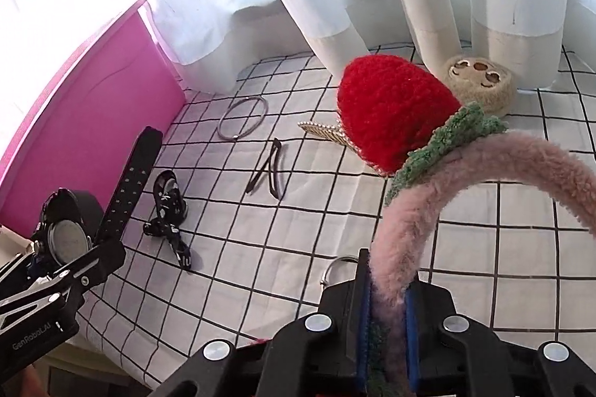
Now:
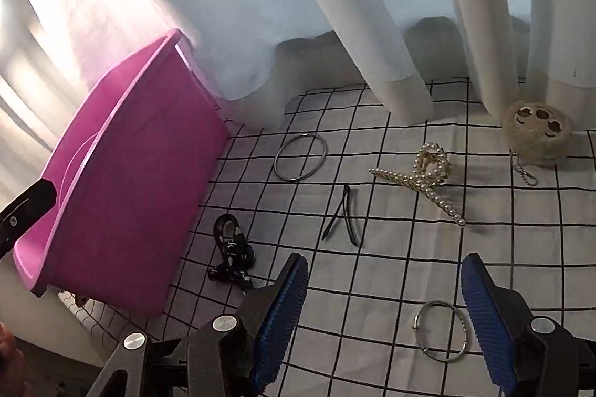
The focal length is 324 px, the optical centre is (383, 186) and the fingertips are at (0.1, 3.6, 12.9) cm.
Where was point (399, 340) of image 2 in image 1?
[306, 297]
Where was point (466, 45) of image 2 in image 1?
[401, 1]
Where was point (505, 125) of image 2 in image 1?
[439, 77]
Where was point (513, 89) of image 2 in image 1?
[452, 45]
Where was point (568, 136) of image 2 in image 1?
[508, 87]
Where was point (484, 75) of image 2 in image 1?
[419, 29]
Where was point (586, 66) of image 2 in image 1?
[526, 14]
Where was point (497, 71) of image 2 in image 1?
[430, 24]
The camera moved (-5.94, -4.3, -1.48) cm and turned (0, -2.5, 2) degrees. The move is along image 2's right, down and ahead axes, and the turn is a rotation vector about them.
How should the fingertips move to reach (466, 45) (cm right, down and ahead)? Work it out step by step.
Match in image 1: (401, 1)
Lens distortion: too large to triangulate
Depth ≈ 29.5 cm
Right of the camera ≈ 8.2 cm
Down from the camera ≈ -14.1 cm
Offset = (right, down, depth) − fingertips = (8.2, -14.1, 29.5) − (0.1, 3.6, 12.9) = (8.1, -17.7, 16.6) cm
Between the fingers? no
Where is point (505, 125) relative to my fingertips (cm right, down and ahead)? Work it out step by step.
Match in image 1: (439, 77)
Lens distortion: too large to triangulate
Depth ≈ 30.2 cm
Right of the camera ≈ 12.1 cm
Down from the camera ≈ -6.1 cm
Offset = (right, down, depth) − fingertips = (12.1, -6.1, 30.2) − (0.1, 3.6, 12.9) = (12.0, -9.7, 17.3) cm
Between the fingers? no
